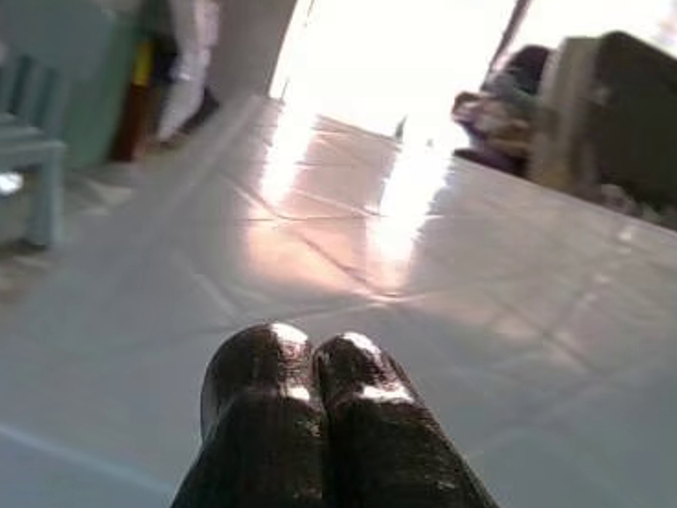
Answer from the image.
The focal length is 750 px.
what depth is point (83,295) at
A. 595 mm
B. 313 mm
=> B.
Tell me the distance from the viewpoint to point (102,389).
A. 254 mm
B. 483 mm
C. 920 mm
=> A.
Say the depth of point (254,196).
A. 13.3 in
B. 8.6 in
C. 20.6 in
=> C.
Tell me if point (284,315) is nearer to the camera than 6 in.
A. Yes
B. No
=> B.
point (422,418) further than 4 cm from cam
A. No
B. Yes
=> B.
